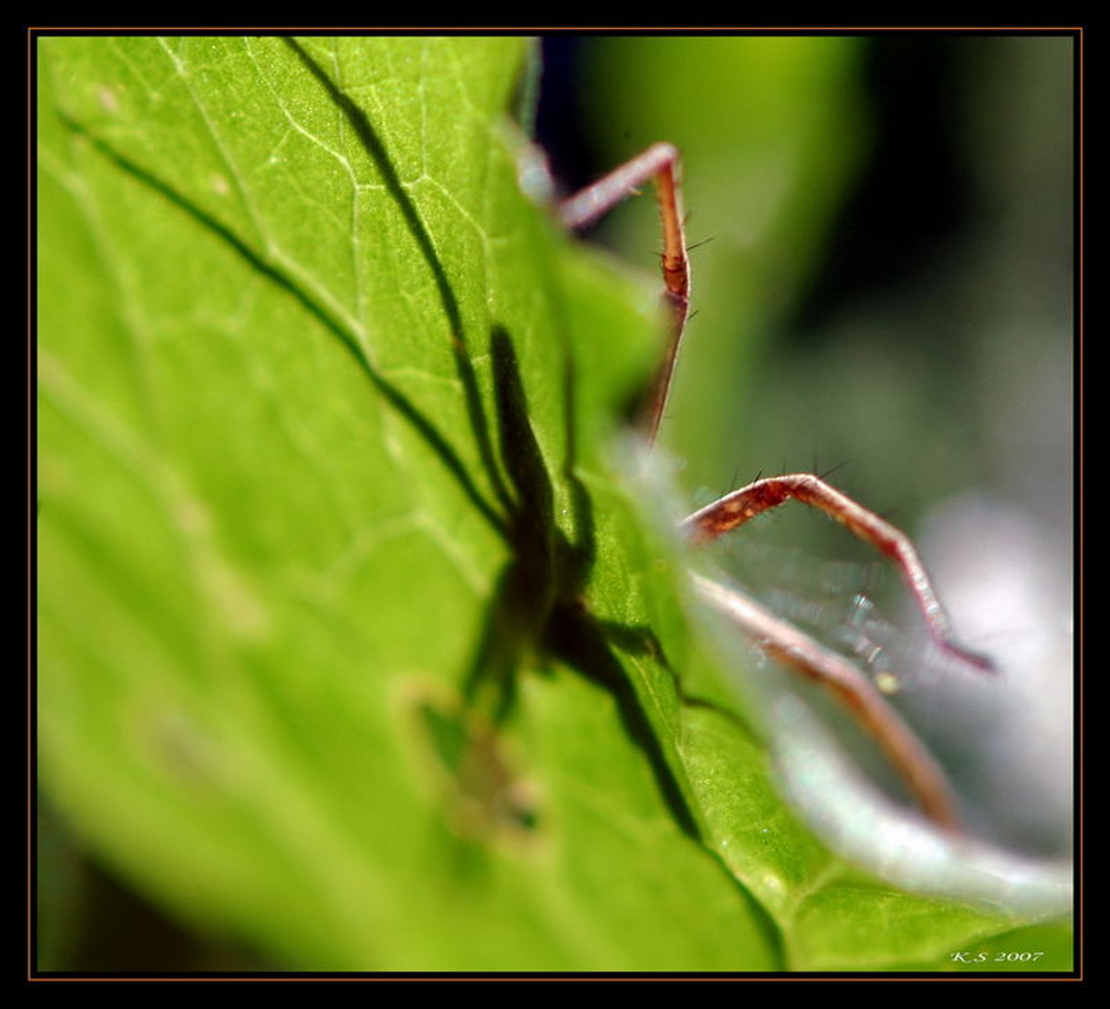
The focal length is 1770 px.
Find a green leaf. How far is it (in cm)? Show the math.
Location: (385, 544)
Edge pixels: (100, 38), (613, 968)
Apparent size = sqrt((613 - 100)^2 + (968 - 38)^2) = 1062 px
Physical size ≈ 3.8 cm
Distance from the camera = focal length * physical size / apparent size = 1770 * 3.8 / 1062 = 6.3 cm
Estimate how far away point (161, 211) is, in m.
0.06
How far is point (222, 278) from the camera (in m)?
0.07
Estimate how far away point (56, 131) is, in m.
0.07
